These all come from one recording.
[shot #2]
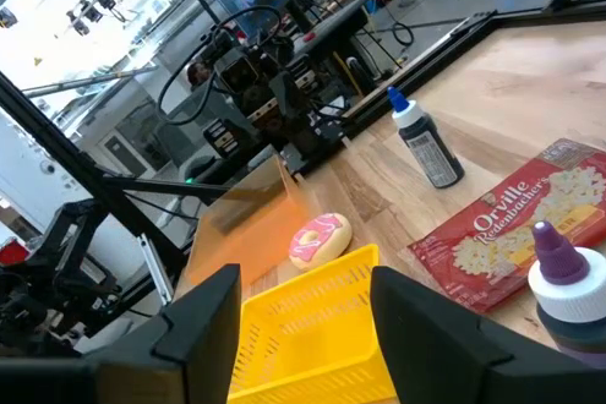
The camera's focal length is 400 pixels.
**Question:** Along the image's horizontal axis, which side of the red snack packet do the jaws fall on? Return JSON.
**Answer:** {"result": "left"}

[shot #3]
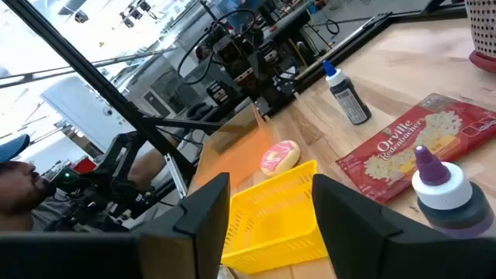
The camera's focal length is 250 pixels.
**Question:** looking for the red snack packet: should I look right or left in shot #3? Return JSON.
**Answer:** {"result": "right"}

